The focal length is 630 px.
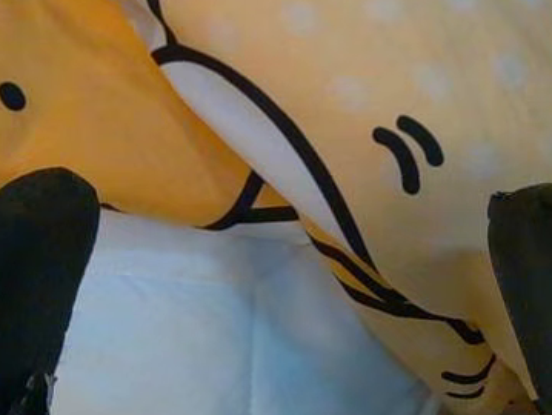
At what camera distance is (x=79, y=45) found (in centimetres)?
22.6

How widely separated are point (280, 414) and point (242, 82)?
129mm

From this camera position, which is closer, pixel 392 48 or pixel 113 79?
pixel 392 48

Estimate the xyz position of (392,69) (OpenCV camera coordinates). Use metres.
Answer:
(0.036, -0.042, 0.193)

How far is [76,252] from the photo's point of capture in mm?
93

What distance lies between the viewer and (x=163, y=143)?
0.223 m

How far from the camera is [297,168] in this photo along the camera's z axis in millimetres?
206

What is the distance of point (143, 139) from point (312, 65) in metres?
0.067

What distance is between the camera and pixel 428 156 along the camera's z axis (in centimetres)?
19.4

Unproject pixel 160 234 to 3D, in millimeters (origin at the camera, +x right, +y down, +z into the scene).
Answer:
(-44, 10, 241)

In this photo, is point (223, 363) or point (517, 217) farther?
point (223, 363)

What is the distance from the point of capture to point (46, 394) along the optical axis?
83 mm

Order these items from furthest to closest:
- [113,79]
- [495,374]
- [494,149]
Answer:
[495,374] > [113,79] > [494,149]

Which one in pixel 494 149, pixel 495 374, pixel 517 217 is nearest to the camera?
pixel 517 217

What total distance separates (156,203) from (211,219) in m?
0.021

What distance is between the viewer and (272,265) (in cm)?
24.7

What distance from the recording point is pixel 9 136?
0.212 m

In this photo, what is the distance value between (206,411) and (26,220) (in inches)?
6.87

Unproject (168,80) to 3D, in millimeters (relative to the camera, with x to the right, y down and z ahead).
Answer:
(-39, -46, 226)

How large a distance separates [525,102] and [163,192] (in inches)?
4.86

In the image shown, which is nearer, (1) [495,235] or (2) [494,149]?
(1) [495,235]

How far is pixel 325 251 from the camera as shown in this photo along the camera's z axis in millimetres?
240
